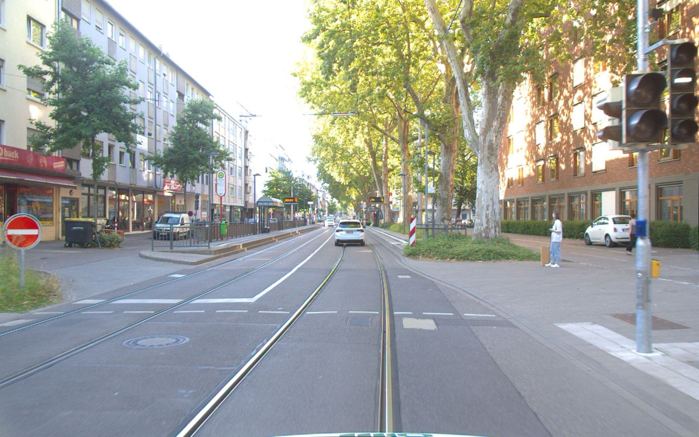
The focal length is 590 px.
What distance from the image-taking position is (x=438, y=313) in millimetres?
9706

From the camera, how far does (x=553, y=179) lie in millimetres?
46437

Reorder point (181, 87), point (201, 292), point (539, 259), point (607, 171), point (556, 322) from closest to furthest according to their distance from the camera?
point (556, 322), point (201, 292), point (539, 259), point (607, 171), point (181, 87)

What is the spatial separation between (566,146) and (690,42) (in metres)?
39.1

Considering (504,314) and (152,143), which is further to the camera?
(152,143)

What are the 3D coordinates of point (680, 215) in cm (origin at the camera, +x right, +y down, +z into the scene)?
(1620, 0, 2928)

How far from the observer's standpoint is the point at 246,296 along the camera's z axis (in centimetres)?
1152

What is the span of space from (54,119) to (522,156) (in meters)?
39.5

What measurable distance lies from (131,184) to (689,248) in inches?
1468

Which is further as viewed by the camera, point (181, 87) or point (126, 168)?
point (181, 87)

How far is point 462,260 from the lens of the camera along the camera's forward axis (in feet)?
64.5

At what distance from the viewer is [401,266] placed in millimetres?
18636

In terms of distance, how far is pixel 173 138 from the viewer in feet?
150

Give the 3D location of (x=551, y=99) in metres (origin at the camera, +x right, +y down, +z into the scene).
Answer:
(15.80, -8.88, 47.31)

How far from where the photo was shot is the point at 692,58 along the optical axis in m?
6.46

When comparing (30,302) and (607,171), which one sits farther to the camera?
(607,171)

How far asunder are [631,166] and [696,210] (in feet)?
22.2

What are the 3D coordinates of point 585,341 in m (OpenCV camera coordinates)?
(3.01, 1.58, 7.66)

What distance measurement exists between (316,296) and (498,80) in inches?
426

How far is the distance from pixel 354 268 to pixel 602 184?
2542 centimetres

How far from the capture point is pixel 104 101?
2762 centimetres

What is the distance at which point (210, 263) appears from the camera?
1986 centimetres

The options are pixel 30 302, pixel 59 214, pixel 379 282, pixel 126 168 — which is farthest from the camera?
pixel 126 168
